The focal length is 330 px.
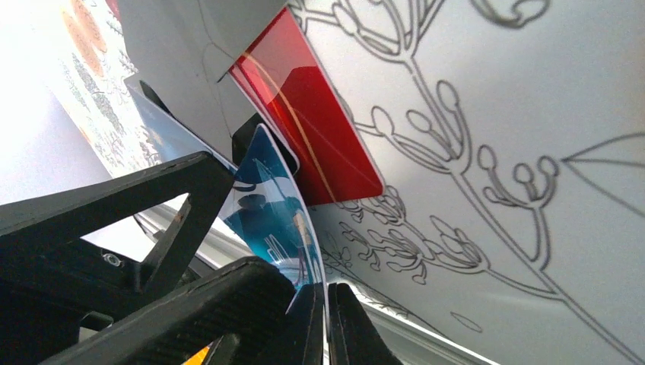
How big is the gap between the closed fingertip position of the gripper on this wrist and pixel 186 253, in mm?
60

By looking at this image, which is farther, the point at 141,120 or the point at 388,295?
the point at 141,120

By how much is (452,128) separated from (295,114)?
0.04m

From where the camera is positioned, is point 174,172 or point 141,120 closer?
point 174,172

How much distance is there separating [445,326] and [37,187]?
594 mm

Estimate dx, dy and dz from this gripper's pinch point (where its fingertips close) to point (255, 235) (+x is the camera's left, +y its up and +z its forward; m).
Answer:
(0.029, 0.014, 0.035)

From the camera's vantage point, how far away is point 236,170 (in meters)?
0.11

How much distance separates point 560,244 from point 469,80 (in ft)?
0.09

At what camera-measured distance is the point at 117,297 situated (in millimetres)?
118

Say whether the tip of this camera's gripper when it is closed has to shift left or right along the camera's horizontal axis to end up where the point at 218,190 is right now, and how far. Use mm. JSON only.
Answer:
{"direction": "left", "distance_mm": 39}

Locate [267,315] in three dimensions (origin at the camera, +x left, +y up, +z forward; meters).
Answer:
(0.012, -0.028, 0.071)

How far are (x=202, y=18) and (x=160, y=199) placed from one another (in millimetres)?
58

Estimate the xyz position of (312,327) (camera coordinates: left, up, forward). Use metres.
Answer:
(0.002, -0.029, 0.067)

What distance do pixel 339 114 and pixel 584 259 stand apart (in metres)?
0.05

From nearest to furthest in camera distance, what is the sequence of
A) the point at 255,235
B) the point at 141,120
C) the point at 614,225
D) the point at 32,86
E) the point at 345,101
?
the point at 614,225 < the point at 345,101 < the point at 255,235 < the point at 141,120 < the point at 32,86

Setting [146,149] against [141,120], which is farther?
[146,149]

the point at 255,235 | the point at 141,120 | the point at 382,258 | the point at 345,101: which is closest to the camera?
the point at 345,101

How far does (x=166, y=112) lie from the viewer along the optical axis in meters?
0.13

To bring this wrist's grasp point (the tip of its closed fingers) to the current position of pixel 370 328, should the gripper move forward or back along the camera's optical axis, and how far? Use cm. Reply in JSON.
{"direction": "back", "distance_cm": 3.0}

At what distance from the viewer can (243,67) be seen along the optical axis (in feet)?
0.26

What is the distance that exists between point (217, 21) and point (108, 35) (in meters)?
0.10

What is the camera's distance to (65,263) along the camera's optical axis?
0.11 m

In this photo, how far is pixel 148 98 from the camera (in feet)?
0.47

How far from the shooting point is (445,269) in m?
0.07

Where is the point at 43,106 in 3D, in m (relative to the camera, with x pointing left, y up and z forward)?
(0.402, 0.114, 0.464)

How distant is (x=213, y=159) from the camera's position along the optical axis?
0.359ft

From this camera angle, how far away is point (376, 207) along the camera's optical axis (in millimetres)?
73
